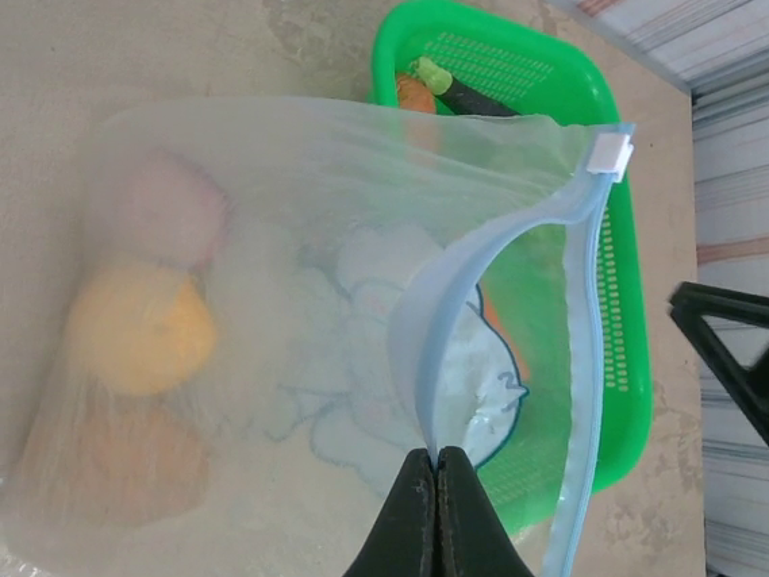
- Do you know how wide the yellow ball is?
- 7.9 centimeters, roughly.
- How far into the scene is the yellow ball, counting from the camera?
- Its depth is about 31.0 centimeters.
